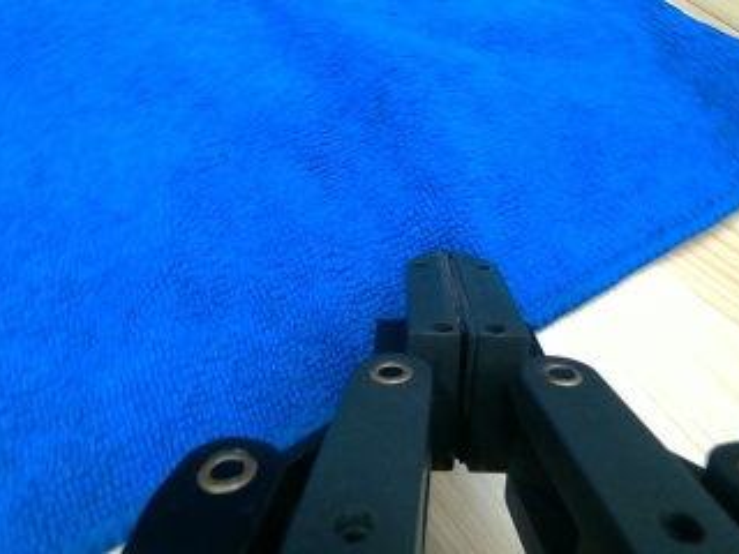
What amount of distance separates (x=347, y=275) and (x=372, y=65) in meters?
0.081

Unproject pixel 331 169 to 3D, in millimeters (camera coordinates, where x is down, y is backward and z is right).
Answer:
(-32, -152, -11)

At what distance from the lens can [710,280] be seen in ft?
0.442

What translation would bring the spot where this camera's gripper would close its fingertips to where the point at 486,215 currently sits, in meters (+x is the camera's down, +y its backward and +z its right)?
(-0.024, -0.028, 0.016)

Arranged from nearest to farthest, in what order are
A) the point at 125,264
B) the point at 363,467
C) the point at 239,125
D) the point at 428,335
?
1. the point at 363,467
2. the point at 428,335
3. the point at 125,264
4. the point at 239,125

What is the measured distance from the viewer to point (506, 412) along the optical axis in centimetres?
7.7

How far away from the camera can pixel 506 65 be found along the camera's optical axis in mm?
173

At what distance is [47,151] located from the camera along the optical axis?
15.4cm

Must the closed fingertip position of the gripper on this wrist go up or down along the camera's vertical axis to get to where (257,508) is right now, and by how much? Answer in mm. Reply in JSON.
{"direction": "down", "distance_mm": 18}

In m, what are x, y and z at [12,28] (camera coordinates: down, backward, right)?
(-0.087, -0.183, -0.124)

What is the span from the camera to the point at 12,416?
0.349 ft

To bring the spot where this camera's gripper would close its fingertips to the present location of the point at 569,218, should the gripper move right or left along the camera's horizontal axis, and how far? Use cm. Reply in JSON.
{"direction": "right", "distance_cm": 4.0}

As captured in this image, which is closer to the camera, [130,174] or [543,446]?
[543,446]

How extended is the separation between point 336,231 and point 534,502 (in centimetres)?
8.9

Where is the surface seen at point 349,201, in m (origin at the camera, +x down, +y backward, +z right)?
(-0.022, -0.145, -0.005)

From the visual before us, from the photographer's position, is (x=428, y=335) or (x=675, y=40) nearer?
(x=428, y=335)

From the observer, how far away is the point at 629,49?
0.174 metres

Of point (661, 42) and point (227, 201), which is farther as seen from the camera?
point (661, 42)

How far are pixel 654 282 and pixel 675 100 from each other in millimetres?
73

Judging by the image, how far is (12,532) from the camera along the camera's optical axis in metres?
0.098

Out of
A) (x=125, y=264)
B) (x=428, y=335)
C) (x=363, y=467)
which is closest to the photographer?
(x=363, y=467)

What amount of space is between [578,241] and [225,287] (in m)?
0.094

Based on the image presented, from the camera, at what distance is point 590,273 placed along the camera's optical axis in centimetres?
12.4

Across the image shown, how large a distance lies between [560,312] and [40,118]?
165 millimetres

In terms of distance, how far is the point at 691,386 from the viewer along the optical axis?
0.396 feet

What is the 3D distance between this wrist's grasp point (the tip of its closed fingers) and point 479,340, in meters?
0.036

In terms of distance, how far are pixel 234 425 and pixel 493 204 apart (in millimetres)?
89
